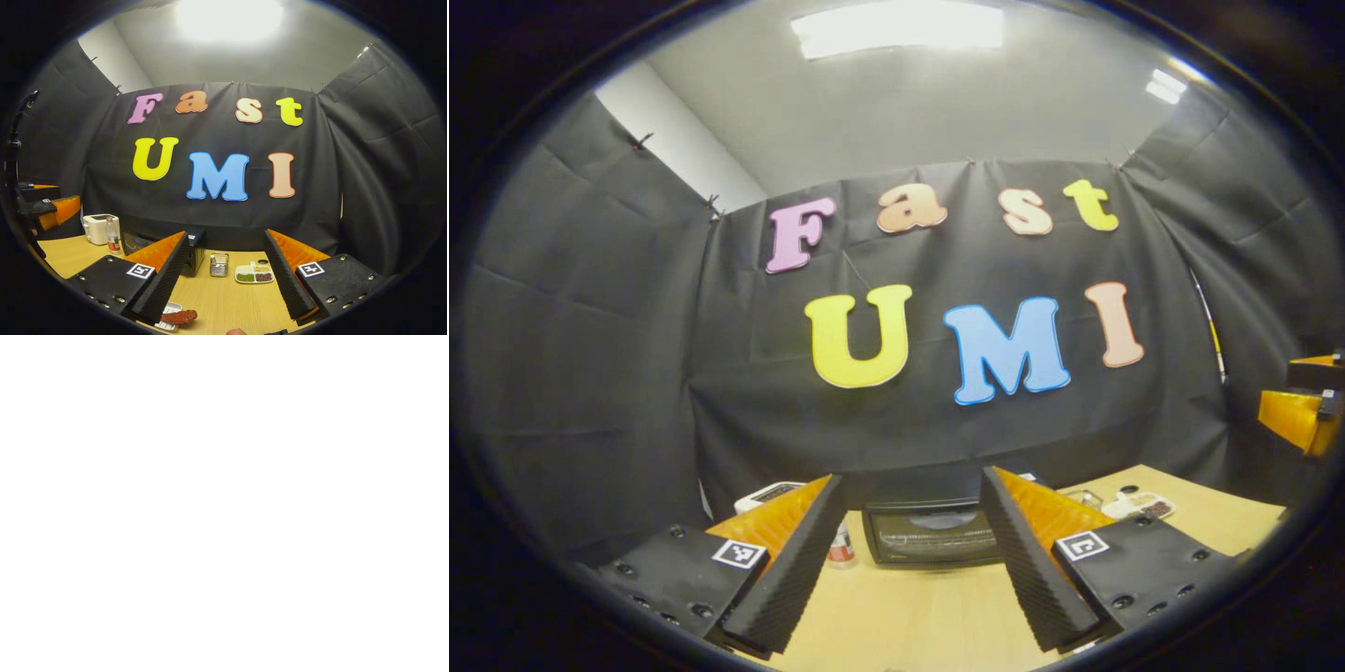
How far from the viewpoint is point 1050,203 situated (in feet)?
3.24

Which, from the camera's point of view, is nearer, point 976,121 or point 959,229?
point 959,229

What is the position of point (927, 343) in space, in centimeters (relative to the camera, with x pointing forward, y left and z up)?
(90.2, -9.2, -2.4)

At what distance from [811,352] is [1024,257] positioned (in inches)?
32.11

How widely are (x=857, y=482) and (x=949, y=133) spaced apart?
2.51 metres

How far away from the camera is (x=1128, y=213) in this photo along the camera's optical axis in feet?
3.01

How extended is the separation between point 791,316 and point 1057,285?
3.040ft

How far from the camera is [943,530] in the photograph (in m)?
0.43

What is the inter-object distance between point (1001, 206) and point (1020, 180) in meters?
0.23

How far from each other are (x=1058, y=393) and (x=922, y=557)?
653 millimetres

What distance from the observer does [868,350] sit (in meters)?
0.93

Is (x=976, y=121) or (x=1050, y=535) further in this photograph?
(x=976, y=121)

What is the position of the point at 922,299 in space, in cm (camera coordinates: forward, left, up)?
(94.8, -8.2, 13.5)

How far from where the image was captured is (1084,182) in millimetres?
987

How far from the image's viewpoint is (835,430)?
873 mm

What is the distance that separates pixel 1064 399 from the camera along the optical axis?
794mm

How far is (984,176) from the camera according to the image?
3.506 feet

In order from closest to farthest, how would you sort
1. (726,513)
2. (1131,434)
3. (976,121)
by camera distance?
(1131,434), (726,513), (976,121)

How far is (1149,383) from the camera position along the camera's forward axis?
745 mm

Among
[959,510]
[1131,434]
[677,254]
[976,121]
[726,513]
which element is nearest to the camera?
[959,510]

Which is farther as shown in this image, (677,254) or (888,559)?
(677,254)

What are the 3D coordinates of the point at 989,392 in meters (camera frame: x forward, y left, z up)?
(0.842, -0.276, -0.190)

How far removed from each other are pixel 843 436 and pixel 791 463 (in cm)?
21.8
